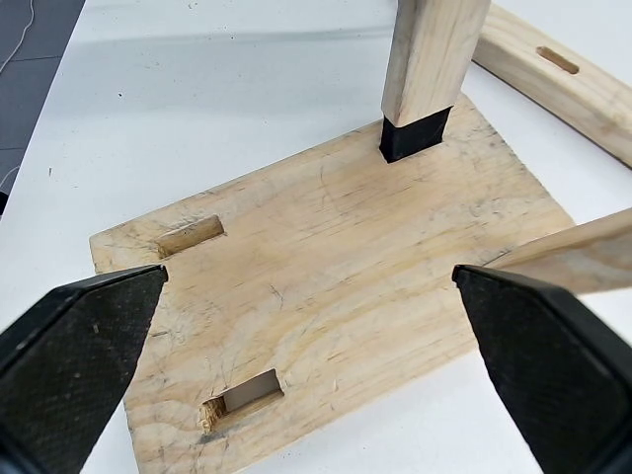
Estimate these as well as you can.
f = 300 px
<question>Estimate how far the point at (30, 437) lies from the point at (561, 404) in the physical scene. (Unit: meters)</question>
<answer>0.253 m.</answer>
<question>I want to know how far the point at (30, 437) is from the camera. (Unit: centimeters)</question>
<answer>13.7 cm.</answer>
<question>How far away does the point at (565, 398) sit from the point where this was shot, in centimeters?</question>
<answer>14.3 cm.</answer>
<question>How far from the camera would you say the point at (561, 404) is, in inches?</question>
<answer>5.7 in.</answer>
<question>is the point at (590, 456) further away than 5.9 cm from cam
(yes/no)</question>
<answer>Yes.</answer>
